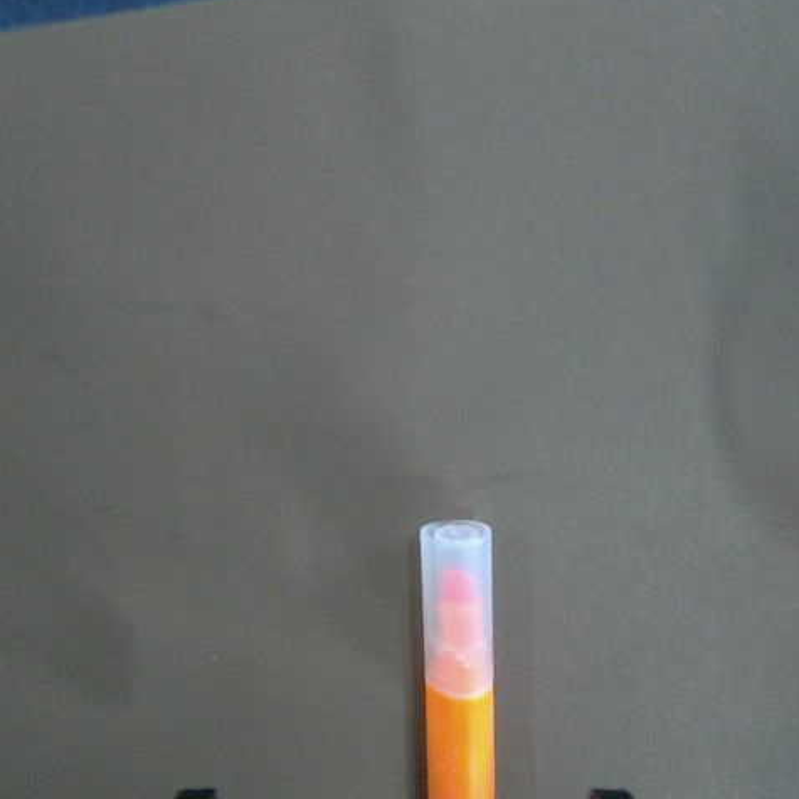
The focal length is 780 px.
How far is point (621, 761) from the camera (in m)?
0.19
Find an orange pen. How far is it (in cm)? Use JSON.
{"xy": [455, 547], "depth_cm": 17.0}
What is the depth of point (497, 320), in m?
0.17
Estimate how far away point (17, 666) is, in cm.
18.0
